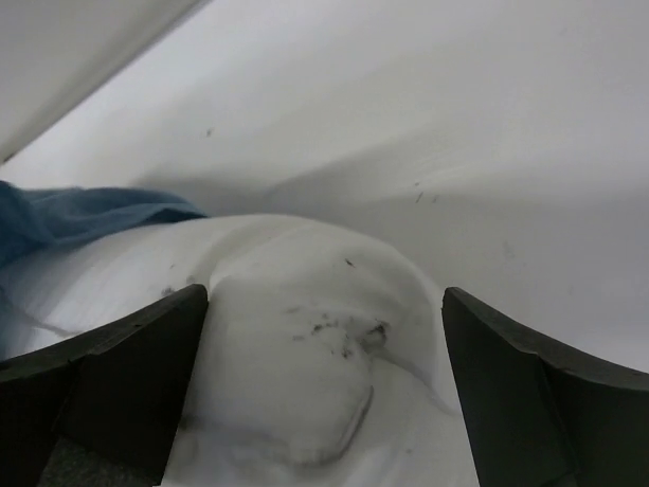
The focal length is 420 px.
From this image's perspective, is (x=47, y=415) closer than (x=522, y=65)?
Yes

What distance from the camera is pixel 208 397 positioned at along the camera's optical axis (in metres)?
0.129

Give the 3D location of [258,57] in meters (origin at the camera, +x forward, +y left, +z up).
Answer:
(0.450, 0.071, 0.201)

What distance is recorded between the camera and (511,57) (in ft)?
1.037

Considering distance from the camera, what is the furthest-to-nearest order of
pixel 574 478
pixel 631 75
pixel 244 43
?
pixel 244 43 > pixel 631 75 > pixel 574 478

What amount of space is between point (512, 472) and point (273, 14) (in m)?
0.465

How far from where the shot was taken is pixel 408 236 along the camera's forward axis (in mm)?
368

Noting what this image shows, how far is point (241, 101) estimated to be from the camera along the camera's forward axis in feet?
1.528

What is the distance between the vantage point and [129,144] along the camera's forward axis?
577 millimetres

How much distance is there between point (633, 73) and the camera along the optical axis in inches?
10.84

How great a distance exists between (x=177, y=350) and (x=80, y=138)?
640 millimetres

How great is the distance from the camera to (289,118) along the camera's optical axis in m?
0.432

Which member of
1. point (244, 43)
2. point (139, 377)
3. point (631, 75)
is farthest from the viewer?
point (244, 43)

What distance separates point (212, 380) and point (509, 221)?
0.270 metres

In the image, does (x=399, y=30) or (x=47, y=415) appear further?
(x=399, y=30)

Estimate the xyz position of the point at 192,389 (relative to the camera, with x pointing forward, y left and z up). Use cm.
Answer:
(13.3, 4.2, -4.6)

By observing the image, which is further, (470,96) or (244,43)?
(244,43)

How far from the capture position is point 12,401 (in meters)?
0.064

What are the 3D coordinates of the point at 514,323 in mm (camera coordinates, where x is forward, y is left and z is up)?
(104, -48, -20)

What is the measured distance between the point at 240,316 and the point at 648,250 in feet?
0.928

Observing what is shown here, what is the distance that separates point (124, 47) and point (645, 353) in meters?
0.642

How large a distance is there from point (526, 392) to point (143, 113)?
1.936 ft

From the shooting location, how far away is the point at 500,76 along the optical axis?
0.321 metres
